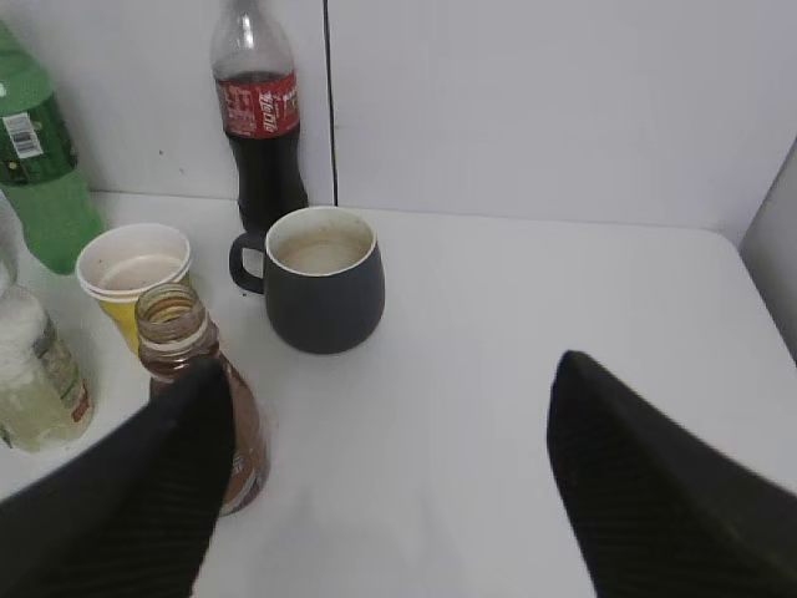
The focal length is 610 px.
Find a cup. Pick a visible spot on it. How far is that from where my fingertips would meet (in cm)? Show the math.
Where the fingertips would meet: at (395, 404), depth ≈ 12.1 cm
Cup: at (321, 283), depth ≈ 39.8 cm
Forward = object depth - fingertip depth = 39.8 - 12.1 = 27.7 cm
Right of the fingertips ≈ -5.1 cm
Down from the fingertips ≈ -2.1 cm
Total distance = sqrt(forward^2 + right^2 + down^2) = sqrt(27.7^2 + (-5.1)^2 + (-2.1)^2) = 28.2 cm
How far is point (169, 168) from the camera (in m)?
0.57
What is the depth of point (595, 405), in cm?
9.9
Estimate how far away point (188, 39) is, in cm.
48.3
